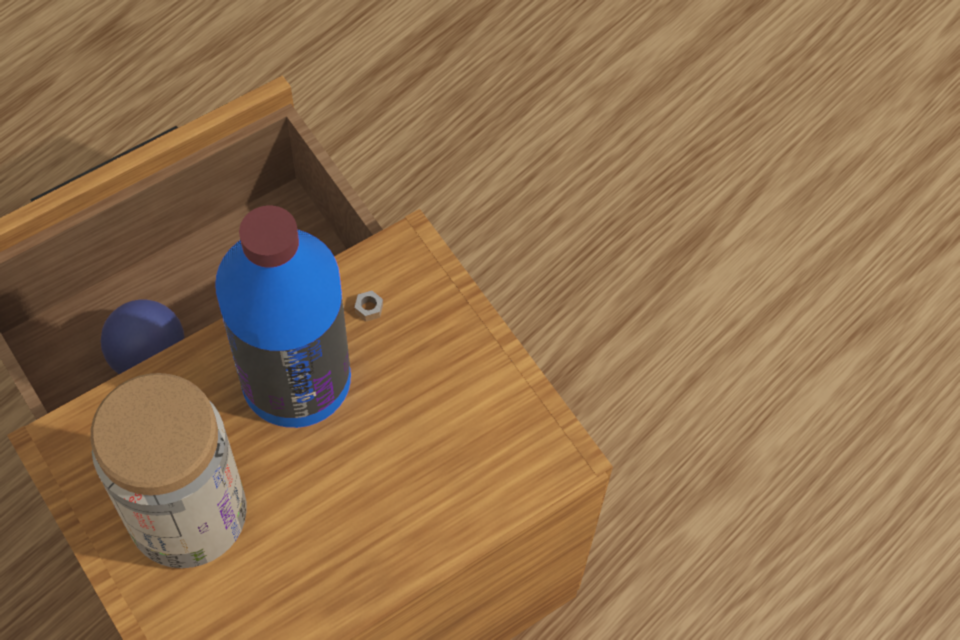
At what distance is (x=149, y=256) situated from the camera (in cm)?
112.4

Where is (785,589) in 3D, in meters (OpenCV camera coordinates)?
(0.230, 0.203, 1.158)

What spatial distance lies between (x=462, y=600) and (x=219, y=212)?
35.7 cm

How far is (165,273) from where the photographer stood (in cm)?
111.8

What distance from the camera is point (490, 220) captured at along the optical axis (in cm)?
129.9

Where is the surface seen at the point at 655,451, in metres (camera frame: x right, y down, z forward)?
(0.138, 0.103, 1.206)

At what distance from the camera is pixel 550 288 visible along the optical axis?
1270 millimetres

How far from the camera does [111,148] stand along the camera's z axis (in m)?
1.322

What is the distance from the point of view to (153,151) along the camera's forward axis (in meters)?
1.047

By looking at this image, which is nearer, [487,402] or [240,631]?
[240,631]

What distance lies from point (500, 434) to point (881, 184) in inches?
21.30

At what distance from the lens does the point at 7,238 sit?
102.3 centimetres

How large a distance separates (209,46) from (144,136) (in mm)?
109

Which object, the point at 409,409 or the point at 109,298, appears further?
the point at 109,298

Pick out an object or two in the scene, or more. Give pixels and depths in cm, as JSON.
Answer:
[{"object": "nut", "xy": [368, 313], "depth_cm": 96.9}, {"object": "jar", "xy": [169, 469], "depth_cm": 78.8}]

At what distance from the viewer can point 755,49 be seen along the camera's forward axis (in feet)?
4.556

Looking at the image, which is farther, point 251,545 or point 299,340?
point 251,545

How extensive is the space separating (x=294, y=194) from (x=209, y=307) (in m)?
0.111
